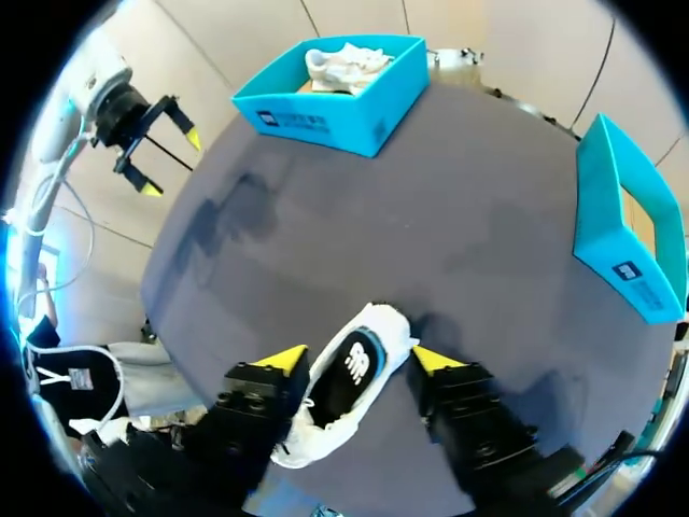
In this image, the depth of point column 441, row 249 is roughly 325 mm.
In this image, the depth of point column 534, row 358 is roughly 250 mm.
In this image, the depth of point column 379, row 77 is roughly 262 mm.
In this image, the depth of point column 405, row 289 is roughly 324 mm.
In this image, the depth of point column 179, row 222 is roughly 508 mm.
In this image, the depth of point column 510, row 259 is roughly 295 mm.
